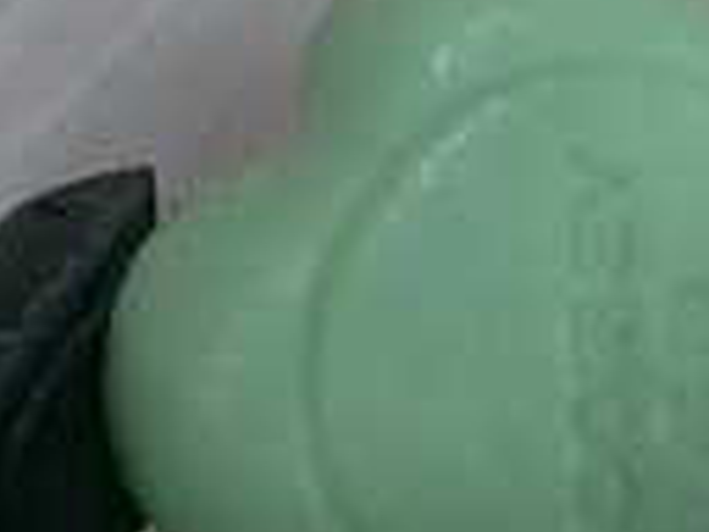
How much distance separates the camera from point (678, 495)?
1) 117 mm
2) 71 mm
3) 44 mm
2) 71 mm
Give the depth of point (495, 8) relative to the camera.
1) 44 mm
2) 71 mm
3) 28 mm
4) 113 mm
2) 71 mm
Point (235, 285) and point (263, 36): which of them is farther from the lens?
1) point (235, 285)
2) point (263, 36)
2) point (263, 36)
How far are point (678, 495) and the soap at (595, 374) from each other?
9 mm.
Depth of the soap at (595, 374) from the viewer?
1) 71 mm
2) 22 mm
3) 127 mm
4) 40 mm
1) 71 mm
